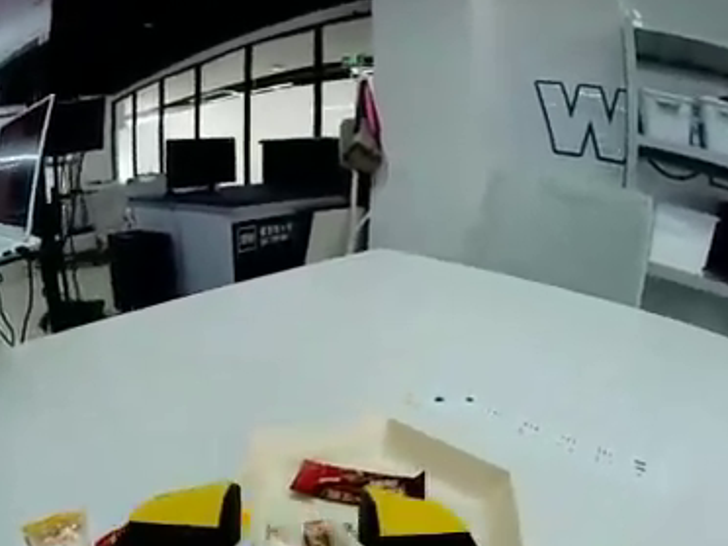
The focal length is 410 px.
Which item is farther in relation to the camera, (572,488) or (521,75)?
(521,75)

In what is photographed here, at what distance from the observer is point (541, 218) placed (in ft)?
3.122

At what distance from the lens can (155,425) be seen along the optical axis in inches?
13.03

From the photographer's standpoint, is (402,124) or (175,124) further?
(175,124)

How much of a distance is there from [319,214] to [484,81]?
4.458 ft

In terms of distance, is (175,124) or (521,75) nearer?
(521,75)

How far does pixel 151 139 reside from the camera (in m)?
4.925

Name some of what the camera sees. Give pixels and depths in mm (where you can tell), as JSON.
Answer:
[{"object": "red bar", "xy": [355, 484]}, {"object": "yellow packet", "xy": [61, 545], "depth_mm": 162}, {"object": "tray", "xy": [476, 498], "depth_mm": 266}, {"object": "table", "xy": [623, 458], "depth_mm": 318}]

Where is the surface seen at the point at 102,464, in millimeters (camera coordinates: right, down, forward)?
(-212, 160, 265)

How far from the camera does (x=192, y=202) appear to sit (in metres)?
2.286

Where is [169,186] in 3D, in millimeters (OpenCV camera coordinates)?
(-1285, -603, 2513)

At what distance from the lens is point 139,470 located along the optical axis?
0.269 metres

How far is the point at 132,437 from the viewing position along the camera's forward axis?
306mm

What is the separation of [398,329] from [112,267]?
2.391m

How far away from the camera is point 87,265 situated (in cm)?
351.8

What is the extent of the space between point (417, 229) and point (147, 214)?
1792 mm

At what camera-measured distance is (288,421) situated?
365 mm

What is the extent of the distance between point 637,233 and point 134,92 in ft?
20.152
